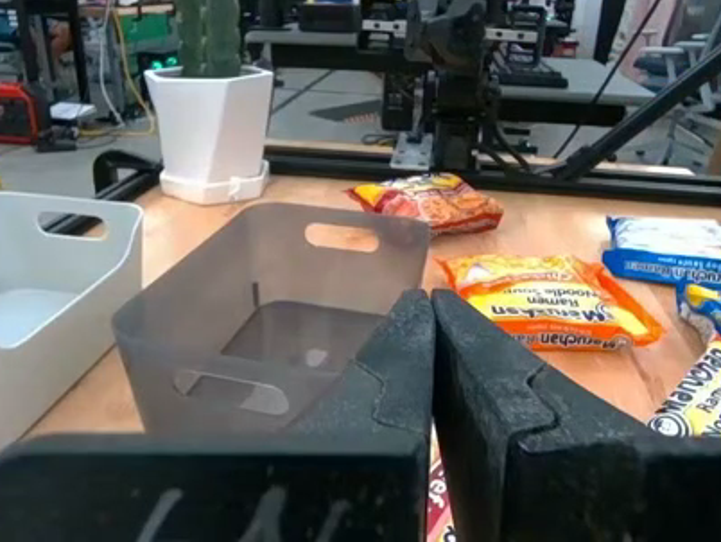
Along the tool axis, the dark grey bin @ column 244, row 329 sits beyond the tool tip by 279 millimeters.
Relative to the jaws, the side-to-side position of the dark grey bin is 111 millimeters left.
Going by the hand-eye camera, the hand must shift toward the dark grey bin down.
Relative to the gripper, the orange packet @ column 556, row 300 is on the right.
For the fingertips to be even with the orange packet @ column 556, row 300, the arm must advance 279 millimeters.
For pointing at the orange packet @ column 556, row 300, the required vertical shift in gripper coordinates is down.
